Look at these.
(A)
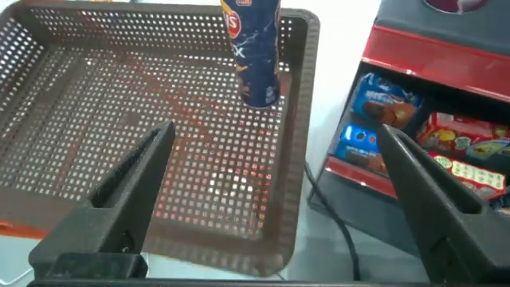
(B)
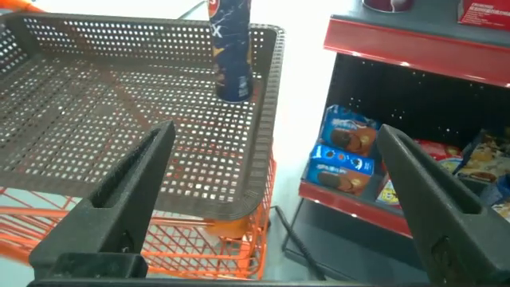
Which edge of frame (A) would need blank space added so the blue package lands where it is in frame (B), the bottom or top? top
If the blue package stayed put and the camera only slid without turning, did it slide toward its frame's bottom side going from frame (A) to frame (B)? no
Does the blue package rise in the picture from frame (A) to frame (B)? no
